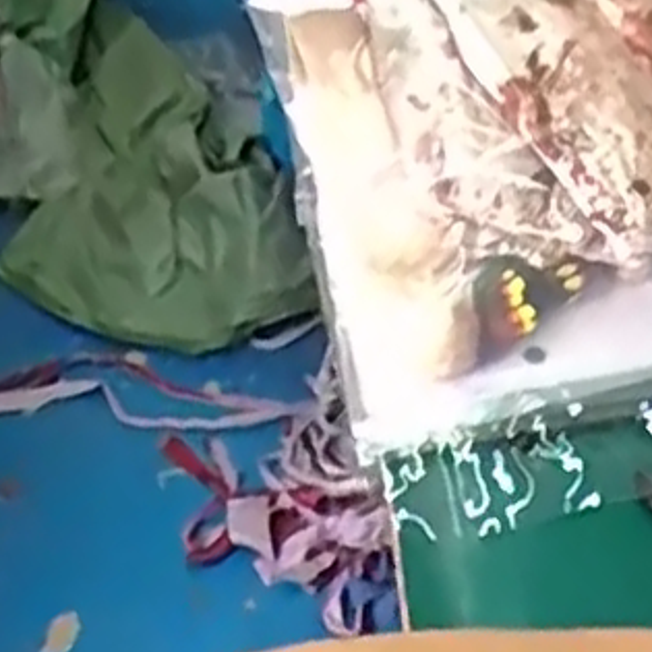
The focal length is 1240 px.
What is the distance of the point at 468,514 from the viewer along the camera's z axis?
514 millimetres

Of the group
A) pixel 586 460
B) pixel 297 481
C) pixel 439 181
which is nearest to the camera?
pixel 586 460

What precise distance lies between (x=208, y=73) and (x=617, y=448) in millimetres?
1563

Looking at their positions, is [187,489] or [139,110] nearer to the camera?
[187,489]

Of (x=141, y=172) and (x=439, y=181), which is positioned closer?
(x=439, y=181)

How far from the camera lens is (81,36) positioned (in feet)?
6.047

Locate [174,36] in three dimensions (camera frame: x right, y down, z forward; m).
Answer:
(-0.232, -0.449, 1.940)

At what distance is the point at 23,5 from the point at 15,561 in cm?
80.3

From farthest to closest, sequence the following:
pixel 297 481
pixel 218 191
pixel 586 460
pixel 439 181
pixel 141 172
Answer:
pixel 141 172
pixel 218 191
pixel 297 481
pixel 439 181
pixel 586 460

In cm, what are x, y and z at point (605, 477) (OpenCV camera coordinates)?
(11.9, 6.4, 51.9)

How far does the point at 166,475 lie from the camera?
1.484 metres

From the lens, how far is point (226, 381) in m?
1.572

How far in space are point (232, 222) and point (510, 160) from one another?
43.48 inches

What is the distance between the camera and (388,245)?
605 millimetres

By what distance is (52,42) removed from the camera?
5.926 ft

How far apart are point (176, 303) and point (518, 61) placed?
1.128 meters

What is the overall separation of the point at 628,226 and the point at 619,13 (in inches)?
5.14

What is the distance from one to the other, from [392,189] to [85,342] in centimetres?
113.6

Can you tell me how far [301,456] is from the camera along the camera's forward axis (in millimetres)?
1455

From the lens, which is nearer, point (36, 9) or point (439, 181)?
point (439, 181)

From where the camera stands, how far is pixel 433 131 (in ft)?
1.954

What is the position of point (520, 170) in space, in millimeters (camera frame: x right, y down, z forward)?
(92, -73, 577)

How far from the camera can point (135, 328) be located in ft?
5.429
